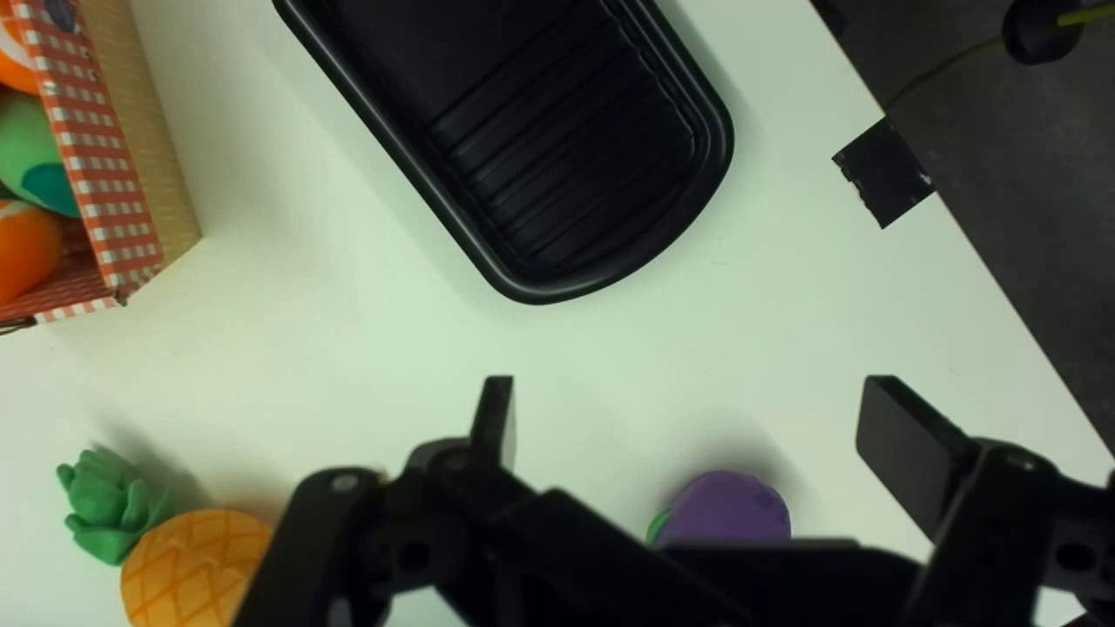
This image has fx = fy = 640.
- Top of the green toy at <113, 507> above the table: 2.6 in
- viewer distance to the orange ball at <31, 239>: 13.1 in
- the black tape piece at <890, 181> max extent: 1.9 in
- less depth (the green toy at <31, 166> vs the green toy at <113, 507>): the green toy at <31, 166>
